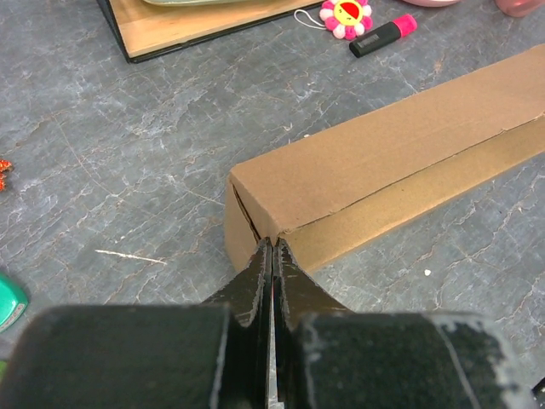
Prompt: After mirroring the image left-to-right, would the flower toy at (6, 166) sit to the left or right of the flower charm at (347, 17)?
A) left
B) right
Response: B) right

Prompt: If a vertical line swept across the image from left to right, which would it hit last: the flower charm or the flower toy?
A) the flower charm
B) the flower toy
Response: A) the flower charm

